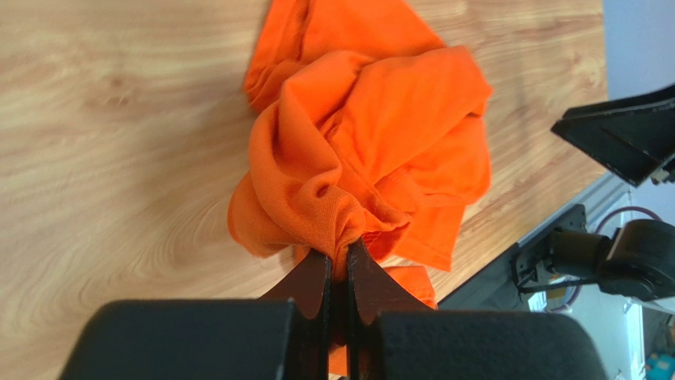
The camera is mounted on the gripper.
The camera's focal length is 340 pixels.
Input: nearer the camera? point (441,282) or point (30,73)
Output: point (30,73)
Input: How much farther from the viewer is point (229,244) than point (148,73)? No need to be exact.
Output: 4 cm
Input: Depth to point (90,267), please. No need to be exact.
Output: 20 cm
